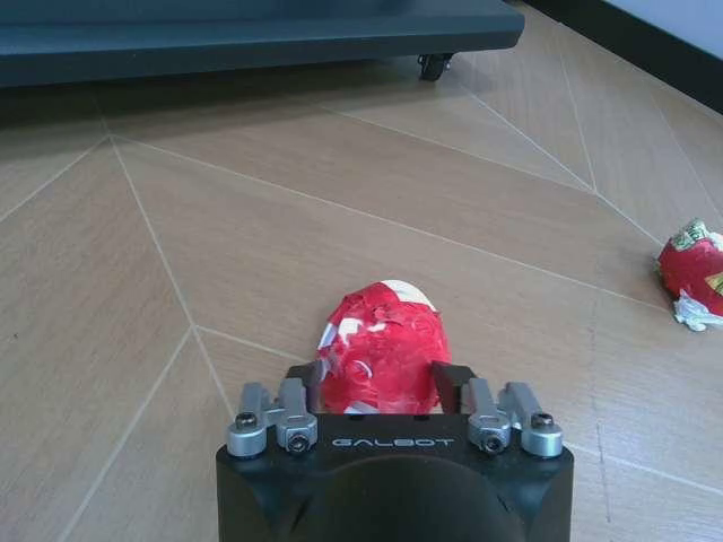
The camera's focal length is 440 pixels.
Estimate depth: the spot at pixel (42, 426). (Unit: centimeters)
20.2 cm
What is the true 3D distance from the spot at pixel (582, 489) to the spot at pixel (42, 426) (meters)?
0.272 m
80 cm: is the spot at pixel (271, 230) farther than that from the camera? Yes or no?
No
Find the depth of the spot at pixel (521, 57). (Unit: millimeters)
671 mm
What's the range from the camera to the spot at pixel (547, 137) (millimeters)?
510 mm
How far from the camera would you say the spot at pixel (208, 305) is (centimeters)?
26.4 cm
